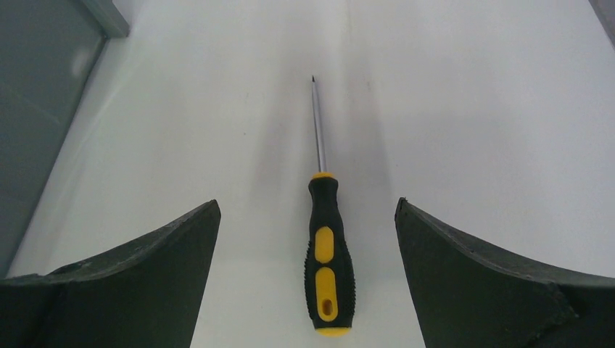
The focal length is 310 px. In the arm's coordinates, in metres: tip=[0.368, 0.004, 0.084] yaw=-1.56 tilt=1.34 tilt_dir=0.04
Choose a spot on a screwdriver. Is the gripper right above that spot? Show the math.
Screwdriver: at (329, 273)
Going straight down, the gripper lands at: (315, 236)
Offset right in the image ~ 0.008 m
Offset up in the image ~ -0.023 m
Image right, in the arm's axes = (cos(yaw), sin(yaw)) = (cos(-1.56), sin(-1.56)) = (0.011, -1.000)
Image up, in the arm's axes = (-sin(yaw), cos(yaw)) = (1.000, 0.011)
Move = offset right * image right + offset up * image up = 0.008 * (0.011, -1.000) + (-0.023) * (1.000, 0.011) = (-0.023, -0.008) m
Target = tip + move = (0.368, 0.004) + (-0.023, -0.008) = (0.345, -0.004) m
Distance to move = sqrt((-0.023)**2 + (-0.008)**2) = 0.024 m
Lined up (within 0.02 m)? 0.024 >= 0.02, so no
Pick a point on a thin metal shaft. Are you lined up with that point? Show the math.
Thin metal shaft: at (315, 90)
Going straight down, the gripper lands at: (315, 236)
Offset right in the image ~ -0.001 m
Offset up in the image ~ 0.130 m
Image right, in the arm's axes = (cos(yaw), sin(yaw)) = (cos(-1.56), sin(-1.56)) = (0.011, -1.000)
Image up, in the arm's axes = (-sin(yaw), cos(yaw)) = (1.000, 0.011)
Move = offset right * image right + offset up * image up = -0.001 * (0.011, -1.000) + 0.130 * (1.000, 0.011) = (0.130, 0.002) m
Target = tip + move = (0.368, 0.004) + (0.130, 0.002) = (0.498, 0.006) m
Distance to move = sqrt(0.130**2 + 0.002**2) = 0.130 m
Lined up (within 0.02 m)? 0.130 >= 0.02, so no
